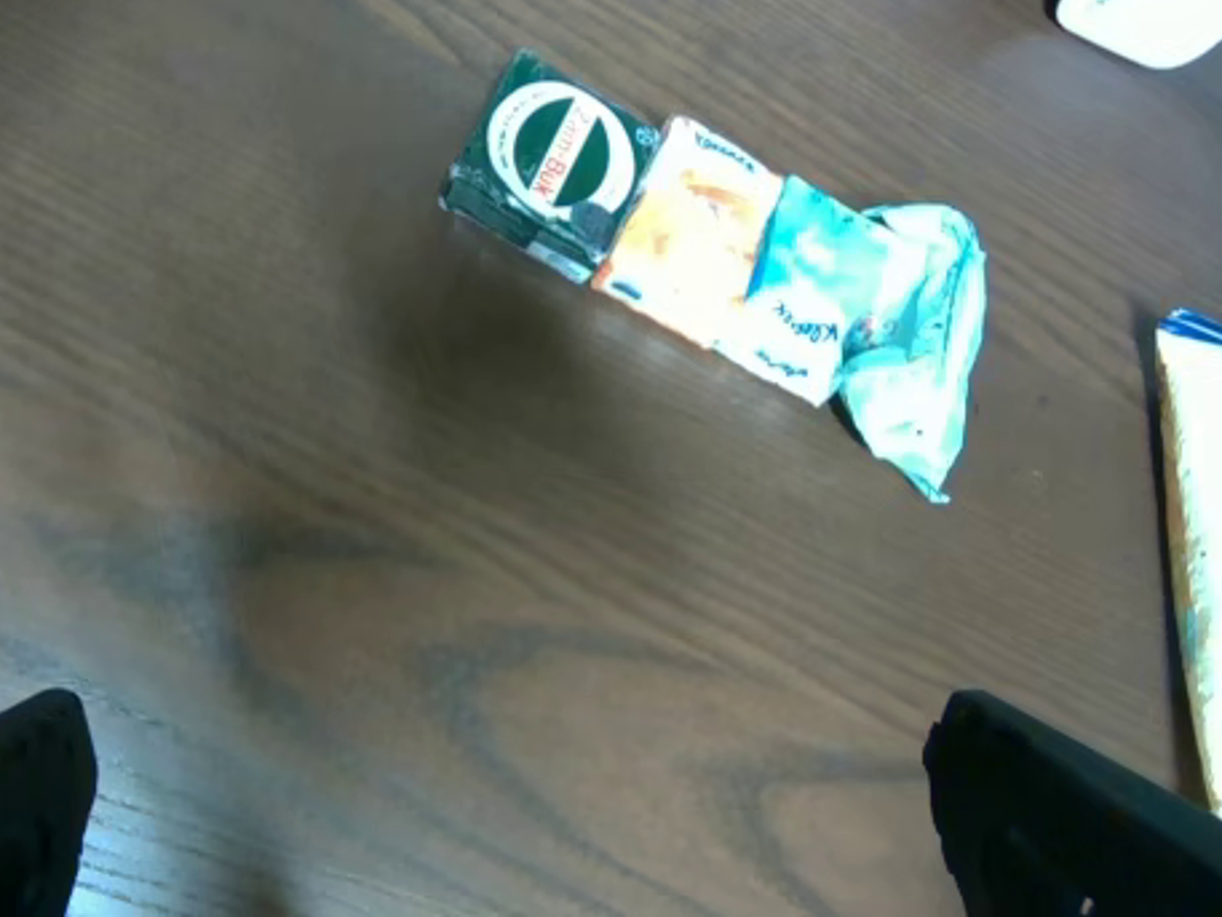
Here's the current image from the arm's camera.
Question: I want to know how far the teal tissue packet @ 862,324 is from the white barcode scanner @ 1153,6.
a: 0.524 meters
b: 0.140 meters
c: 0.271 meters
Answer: c: 0.271 meters

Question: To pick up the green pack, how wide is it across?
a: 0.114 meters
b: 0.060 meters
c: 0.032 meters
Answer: b: 0.060 meters

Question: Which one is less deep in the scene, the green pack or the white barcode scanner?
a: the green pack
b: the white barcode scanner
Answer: a: the green pack

